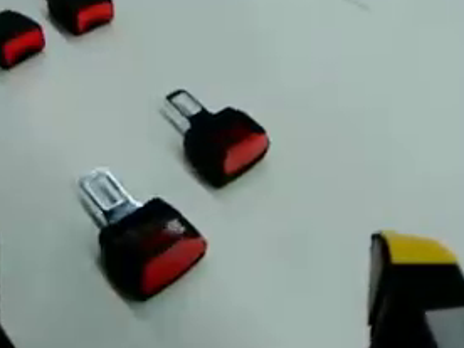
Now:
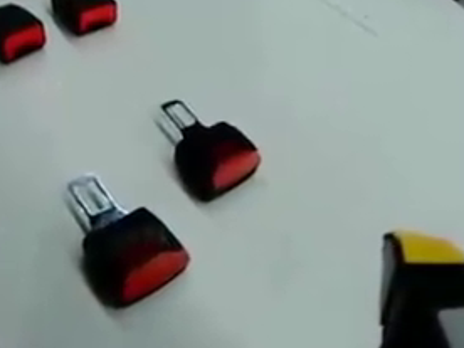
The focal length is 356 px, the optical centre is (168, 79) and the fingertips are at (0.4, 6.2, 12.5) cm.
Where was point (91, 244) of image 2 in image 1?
[107, 238]
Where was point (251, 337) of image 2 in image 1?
[270, 319]
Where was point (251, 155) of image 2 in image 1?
[260, 138]
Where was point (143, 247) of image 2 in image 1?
[160, 238]
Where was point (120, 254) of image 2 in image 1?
[137, 247]
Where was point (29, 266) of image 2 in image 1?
[44, 263]
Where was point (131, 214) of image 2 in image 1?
[146, 205]
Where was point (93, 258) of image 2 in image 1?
[109, 252]
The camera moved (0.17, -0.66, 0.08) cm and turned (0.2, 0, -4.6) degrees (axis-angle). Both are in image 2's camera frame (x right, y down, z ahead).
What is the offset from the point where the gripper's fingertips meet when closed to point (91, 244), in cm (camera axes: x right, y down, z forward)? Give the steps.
Match in image 1: (107, 238)
Lens distortion: too large to triangulate
Estimated depth ≈ 18.4 cm
Right of the camera ≈ -4.4 cm
Down from the camera ≈ 9.4 cm
Offset = (right, down, depth) - fingertips = (-4.4, 9.4, 18.4) - (0.4, 6.2, 12.5) = (-4.8, 3.2, 5.9) cm
Between the fingers? no
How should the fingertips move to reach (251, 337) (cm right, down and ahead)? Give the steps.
Match in image 1: (270, 319)
Lens distortion: too large to triangulate
Estimated depth ≈ 16.8 cm
Right of the camera ≈ 5.0 cm
Down from the camera ≈ 15.5 cm
Offset = (right, down, depth) - fingertips = (5.0, 15.5, 16.8) - (0.4, 6.2, 12.5) = (4.6, 9.3, 4.3) cm
Between the fingers? no
